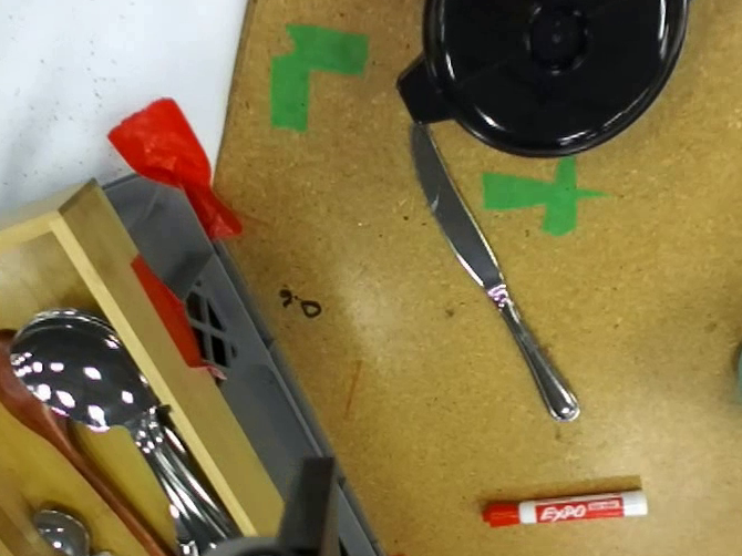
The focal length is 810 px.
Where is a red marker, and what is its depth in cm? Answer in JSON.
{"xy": [569, 510], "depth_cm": 63.0}
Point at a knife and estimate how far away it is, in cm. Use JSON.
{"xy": [494, 281], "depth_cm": 54.0}
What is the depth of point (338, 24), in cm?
46.4
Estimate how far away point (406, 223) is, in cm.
52.5
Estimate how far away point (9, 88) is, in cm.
50.1
